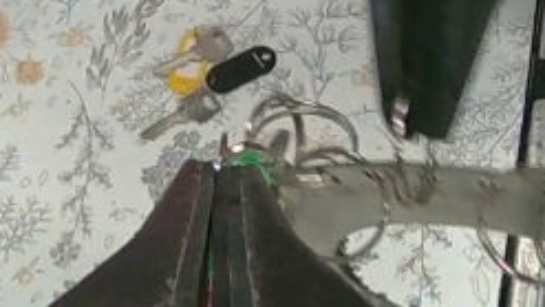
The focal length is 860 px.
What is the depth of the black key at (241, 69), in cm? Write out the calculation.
Real size ≈ 4.8 cm
Edges: (208, 85), (274, 54)
Apparent size = sqrt((274 - 208)^2 + (85 - 54)^2) = 73 px
Depth = focal length * real size / apparent size = 860 * 4.8 / 73 = 56.5 cm
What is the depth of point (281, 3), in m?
0.585
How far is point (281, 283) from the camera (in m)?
0.089
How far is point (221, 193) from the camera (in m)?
0.123
